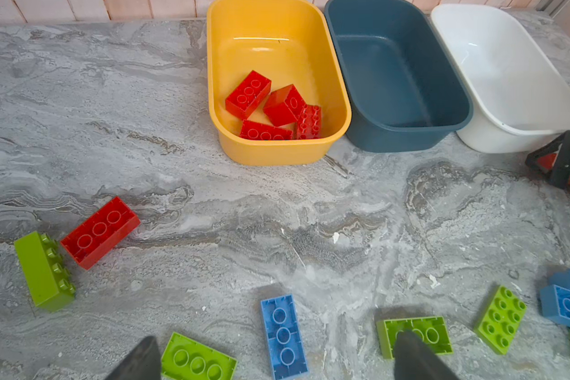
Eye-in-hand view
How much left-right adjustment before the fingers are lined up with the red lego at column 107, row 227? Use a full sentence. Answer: The lateral offset of the red lego at column 107, row 227 from the gripper fingertips is 17.0 cm to the left.
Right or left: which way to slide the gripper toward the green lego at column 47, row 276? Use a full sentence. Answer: Relative to my fingers, the green lego at column 47, row 276 is on my left.
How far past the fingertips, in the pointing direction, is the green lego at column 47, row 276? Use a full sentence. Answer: The green lego at column 47, row 276 lies ahead of the gripper tips, along the gripper axis, by 13.6 cm.
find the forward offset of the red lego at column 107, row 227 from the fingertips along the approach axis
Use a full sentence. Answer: Counting only the direction the gripper points, the red lego at column 107, row 227 is ahead of the jaw tips by 18.5 cm.
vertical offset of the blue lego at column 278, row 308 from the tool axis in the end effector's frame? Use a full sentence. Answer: The up/down offset of the blue lego at column 278, row 308 from the tool axis, in the gripper's own frame, is 14.7 cm down.
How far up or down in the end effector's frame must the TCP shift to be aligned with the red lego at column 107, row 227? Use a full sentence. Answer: The TCP, moving up or down in the end effector's frame to center on the red lego at column 107, row 227, needs to go 9.3 cm down.
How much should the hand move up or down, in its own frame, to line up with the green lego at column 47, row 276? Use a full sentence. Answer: The gripper's vertical error to the green lego at column 47, row 276, expressed in its own frame, is 10.6 cm down.
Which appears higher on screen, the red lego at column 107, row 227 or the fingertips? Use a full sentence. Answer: In the photo, the red lego at column 107, row 227 appears higher than the fingertips.
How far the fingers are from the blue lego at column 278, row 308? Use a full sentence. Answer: The blue lego at column 278, row 308 is located 20.3 cm from the end effector's fingertips.
